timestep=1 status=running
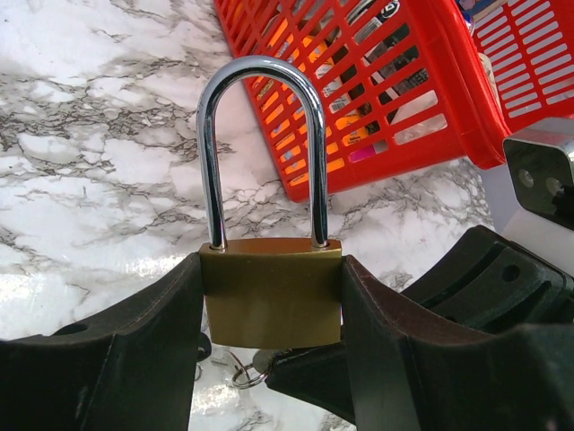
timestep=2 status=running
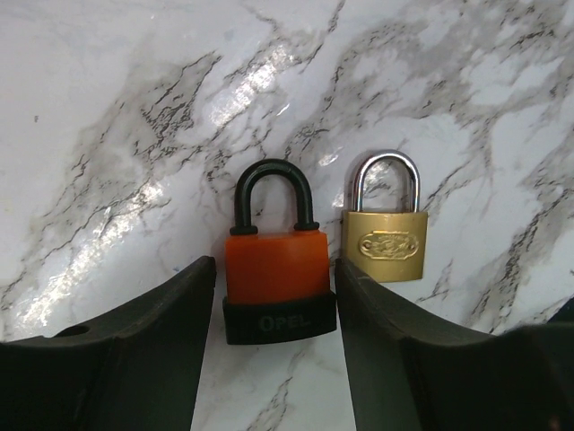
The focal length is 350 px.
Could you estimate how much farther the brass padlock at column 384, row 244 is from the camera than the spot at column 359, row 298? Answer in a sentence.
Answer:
The brass padlock at column 384, row 244 is more remote from the camera than the spot at column 359, row 298 by 55 mm.
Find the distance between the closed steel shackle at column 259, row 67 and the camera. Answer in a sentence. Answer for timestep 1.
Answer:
As far as I can tell, the closed steel shackle at column 259, row 67 is 124 mm from the camera.
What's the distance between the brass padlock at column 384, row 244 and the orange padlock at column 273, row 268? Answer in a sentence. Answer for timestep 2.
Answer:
The brass padlock at column 384, row 244 and the orange padlock at column 273, row 268 are 51 mm apart.
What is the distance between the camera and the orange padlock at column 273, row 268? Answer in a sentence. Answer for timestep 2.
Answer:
The orange padlock at column 273, row 268 sits 137 mm from the camera.
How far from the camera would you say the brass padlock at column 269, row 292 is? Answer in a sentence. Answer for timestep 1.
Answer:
Along the camera's viewing axis, the brass padlock at column 269, row 292 is 139 mm out.
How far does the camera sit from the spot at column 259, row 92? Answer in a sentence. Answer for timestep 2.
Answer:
The camera sees the spot at column 259, row 92 at a depth of 146 mm.
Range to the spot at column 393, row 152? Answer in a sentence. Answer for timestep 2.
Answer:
The distance from the camera to the spot at column 393, row 152 is 157 mm.
